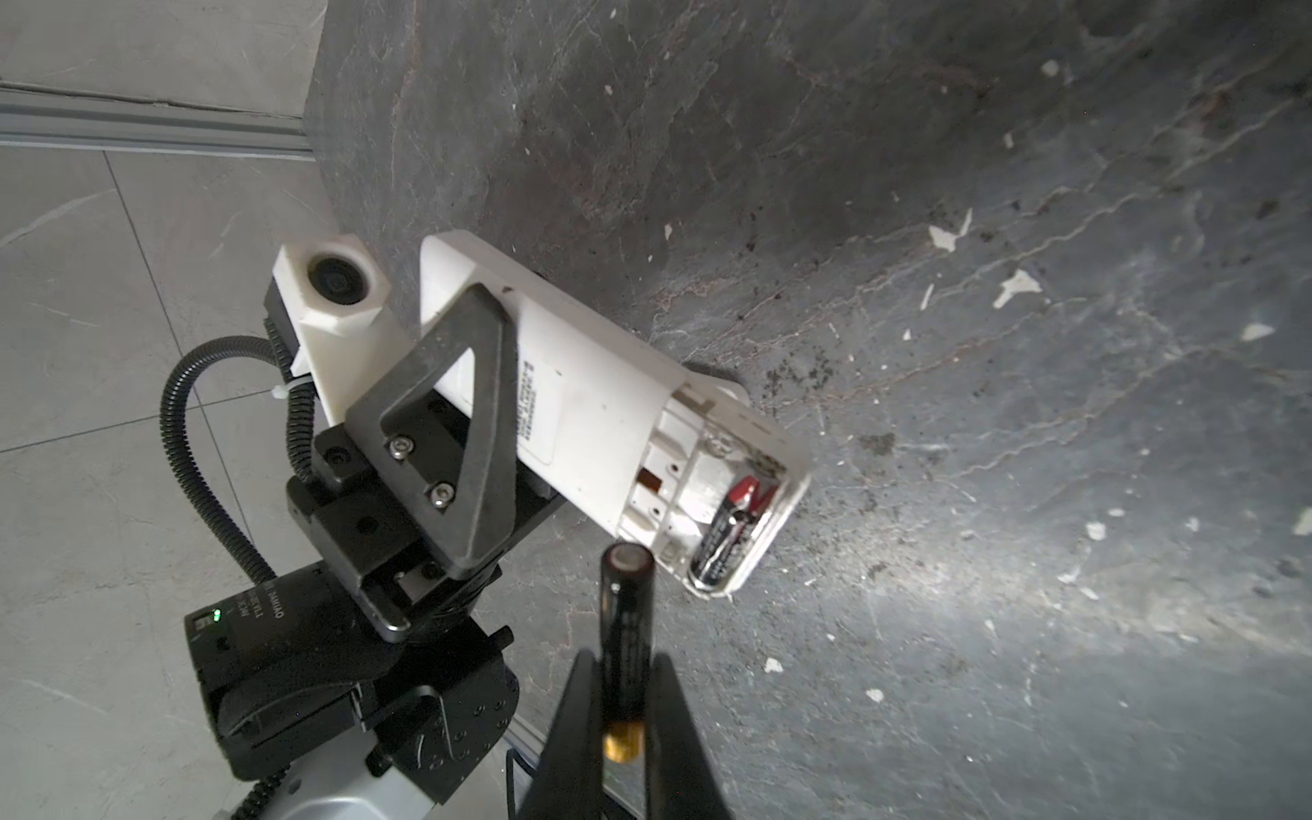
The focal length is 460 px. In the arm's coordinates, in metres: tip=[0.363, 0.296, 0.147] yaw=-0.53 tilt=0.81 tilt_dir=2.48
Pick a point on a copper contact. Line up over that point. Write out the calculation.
Copper contact: pixel (650, 483)
Going straight down, the gripper lands at: (732, 577)
Gap right in the picture ≈ -0.023 m
Gap up in the picture ≈ 0.020 m
Picture right, in the arm's axes = (cos(yaw), sin(yaw)) = (cos(-0.53), sin(-0.53)) = (0.863, -0.506)
Picture up, in the arm's axes = (-sin(yaw), cos(yaw)) = (0.506, 0.863)
Move = gap right · picture right + gap up · picture up = -0.023 · (0.863, -0.506) + 0.020 · (0.506, 0.863) = (-0.010, 0.029) m
Goal = tip + move = (0.363, 0.296) + (-0.010, 0.029) = (0.353, 0.325) m
Length of the move = √((-0.010)² + 0.029²) = 0.031 m
Lined up to begin with (within 0.02 m)? 0.031 ≥ 0.02, so no
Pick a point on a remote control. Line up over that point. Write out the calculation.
Remote control: pixel (603, 404)
Going straight down, the gripper lands at: (732, 577)
Gap right in the picture ≈ -0.033 m
Gap up in the picture ≈ 0.040 m
Picture right, in the arm's axes = (cos(yaw), sin(yaw)) = (cos(-0.53), sin(-0.53)) = (0.863, -0.506)
Picture up, in the arm's axes = (-sin(yaw), cos(yaw)) = (0.506, 0.863)
Move = gap right · picture right + gap up · picture up = -0.033 · (0.863, -0.506) + 0.040 · (0.506, 0.863) = (-0.008, 0.051) m
Goal = tip + move = (0.363, 0.296) + (-0.008, 0.051) = (0.355, 0.347) m
Length of the move = √((-0.008)² + 0.051²) = 0.052 m
Lined up to begin with (within 0.02 m)? 0.052 ≥ 0.02, so no
